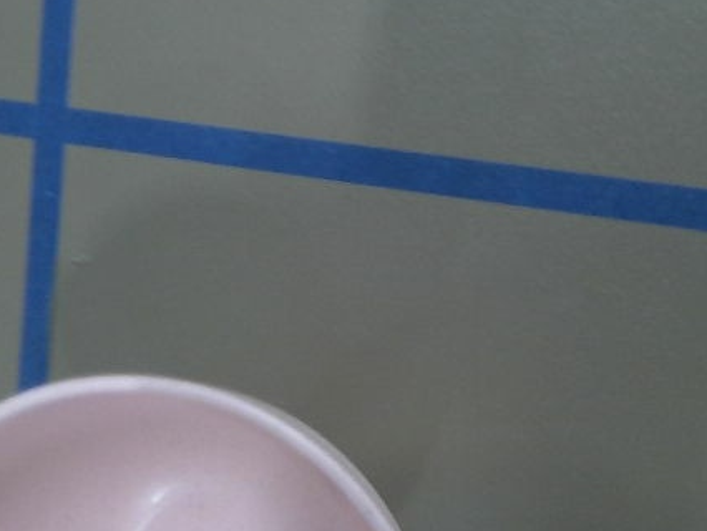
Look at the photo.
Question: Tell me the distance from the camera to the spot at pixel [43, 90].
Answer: 22.2 cm

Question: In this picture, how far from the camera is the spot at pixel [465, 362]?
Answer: 20.4 cm

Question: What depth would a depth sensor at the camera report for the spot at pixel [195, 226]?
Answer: 21.7 cm

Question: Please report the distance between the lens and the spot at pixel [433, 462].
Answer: 20.9 cm

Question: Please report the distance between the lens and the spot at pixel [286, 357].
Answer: 21.5 cm

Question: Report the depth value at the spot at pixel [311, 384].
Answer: 21.4 cm

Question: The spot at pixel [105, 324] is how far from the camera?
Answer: 22.6 cm

